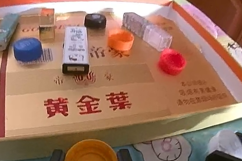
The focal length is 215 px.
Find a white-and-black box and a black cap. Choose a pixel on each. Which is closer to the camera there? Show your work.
White-and-black box: at (75, 50), depth ≈ 20.8 cm
Black cap: at (95, 20), depth ≈ 26.9 cm
Comparison: 20.8 < 26.9
Closer: white-and-black box
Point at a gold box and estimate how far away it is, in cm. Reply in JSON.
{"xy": [46, 21], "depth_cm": 24.0}
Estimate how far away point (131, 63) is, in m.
0.227
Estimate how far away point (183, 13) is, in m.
0.302
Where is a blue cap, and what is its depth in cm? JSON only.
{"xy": [28, 48], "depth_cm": 20.3}
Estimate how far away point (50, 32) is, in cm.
23.7
